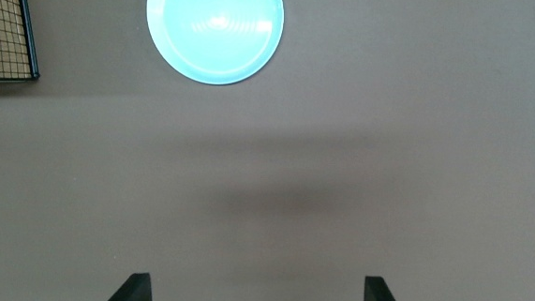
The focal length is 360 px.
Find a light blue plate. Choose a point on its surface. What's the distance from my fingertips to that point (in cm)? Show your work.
Where the fingertips would meet: pixel (261, 285), depth ≈ 16.4 cm
Light blue plate: pixel (215, 2), depth ≈ 50.2 cm
Forward = object depth − fingertip depth = 50.2 − 16.4 = 33.8 cm
Right of the fingertips ≈ -8.7 cm
Down from the fingertips ≈ -26.9 cm
Straight-line distance = √(forward² + right² + down²) = √(33.8² + (-8.7)² + (-26.9)²) = 44.1 cm
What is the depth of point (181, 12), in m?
0.503
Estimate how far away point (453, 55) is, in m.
0.532
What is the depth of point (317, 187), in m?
0.567
